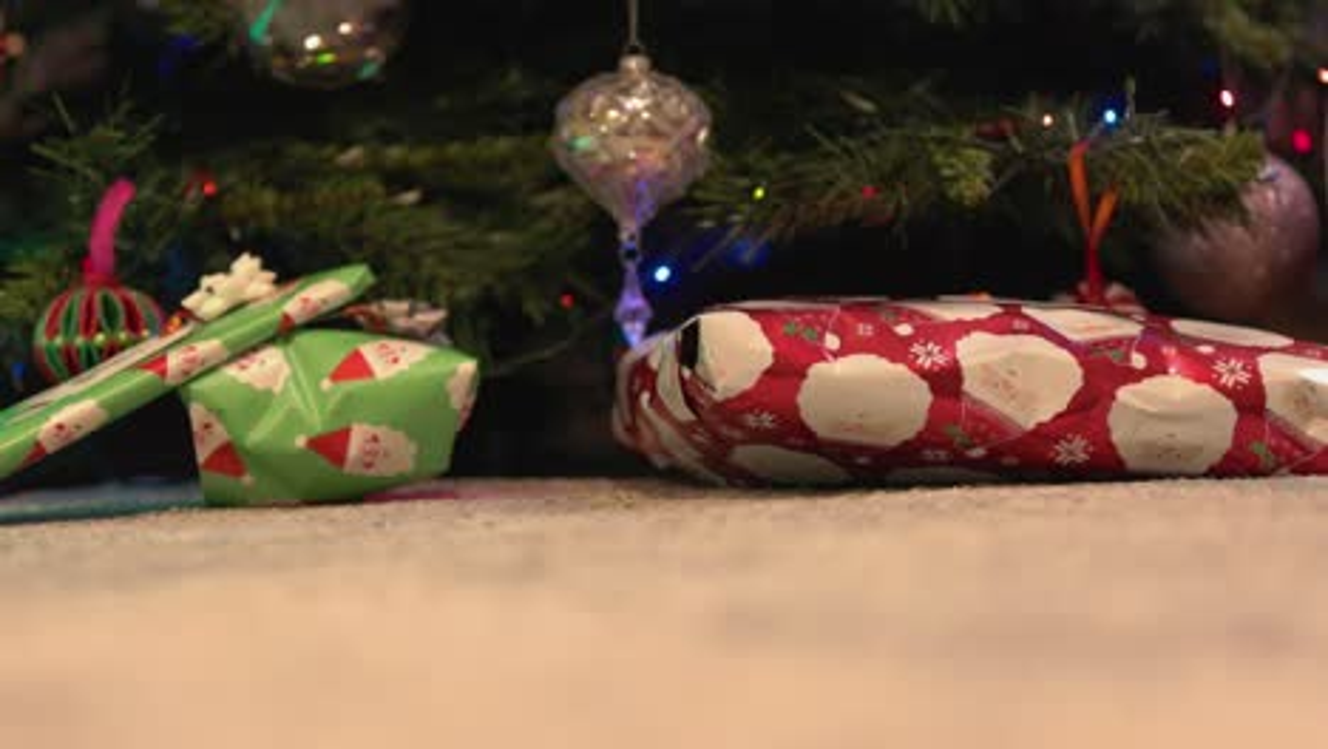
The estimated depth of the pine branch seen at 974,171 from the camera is 110cm.
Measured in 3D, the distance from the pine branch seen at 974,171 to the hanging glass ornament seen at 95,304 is 40cm.
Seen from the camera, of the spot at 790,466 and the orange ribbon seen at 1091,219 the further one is the orange ribbon seen at 1091,219.
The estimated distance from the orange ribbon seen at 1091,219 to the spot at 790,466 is 25cm.
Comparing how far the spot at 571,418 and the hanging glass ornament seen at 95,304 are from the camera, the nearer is the hanging glass ornament seen at 95,304.
